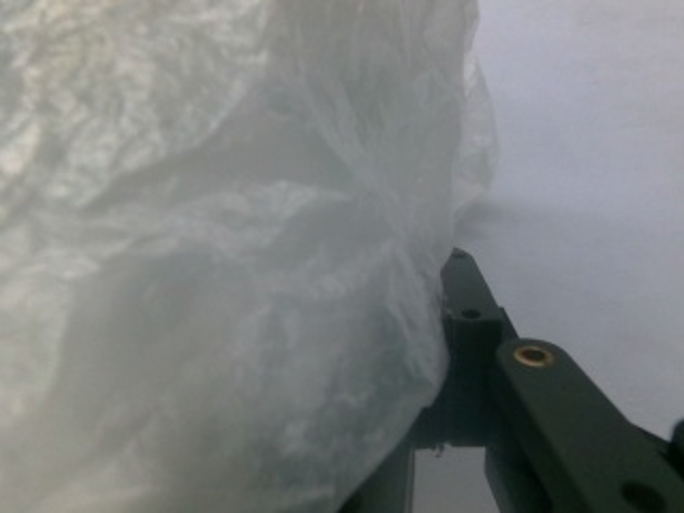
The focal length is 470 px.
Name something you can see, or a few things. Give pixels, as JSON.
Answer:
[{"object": "crumpled film", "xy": [180, 266]}]

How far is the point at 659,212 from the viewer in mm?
154

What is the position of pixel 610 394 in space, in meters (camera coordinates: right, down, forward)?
(0.075, 0.039, 0.123)

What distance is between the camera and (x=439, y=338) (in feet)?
0.263

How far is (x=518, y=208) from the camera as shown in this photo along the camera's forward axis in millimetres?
170

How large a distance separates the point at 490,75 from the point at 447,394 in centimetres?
19.2

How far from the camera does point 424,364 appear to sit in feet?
0.248

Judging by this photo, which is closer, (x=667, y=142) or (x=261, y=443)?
(x=261, y=443)

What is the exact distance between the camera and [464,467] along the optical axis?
12.1cm

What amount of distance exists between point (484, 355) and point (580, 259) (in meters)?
0.094

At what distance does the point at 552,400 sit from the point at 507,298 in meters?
0.094

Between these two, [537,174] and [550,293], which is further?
[537,174]

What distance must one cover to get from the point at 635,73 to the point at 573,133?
0.050 metres

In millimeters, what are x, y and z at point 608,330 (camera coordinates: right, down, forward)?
(81, 23, 134)

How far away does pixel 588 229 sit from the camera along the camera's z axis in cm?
15.7

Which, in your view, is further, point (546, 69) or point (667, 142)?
point (546, 69)

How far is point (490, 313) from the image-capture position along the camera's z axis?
0.078 m

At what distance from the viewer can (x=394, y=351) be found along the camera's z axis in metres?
0.074
